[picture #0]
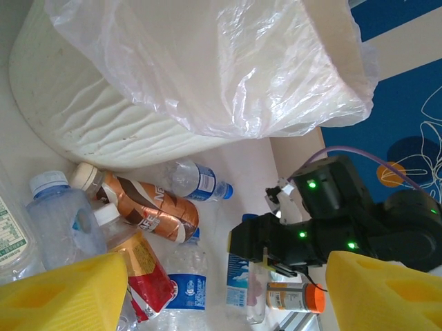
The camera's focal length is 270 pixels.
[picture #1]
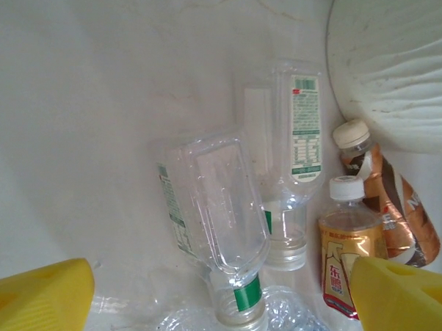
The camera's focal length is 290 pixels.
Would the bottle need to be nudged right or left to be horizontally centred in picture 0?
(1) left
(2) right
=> (2)
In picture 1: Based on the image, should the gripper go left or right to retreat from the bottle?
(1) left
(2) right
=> (1)
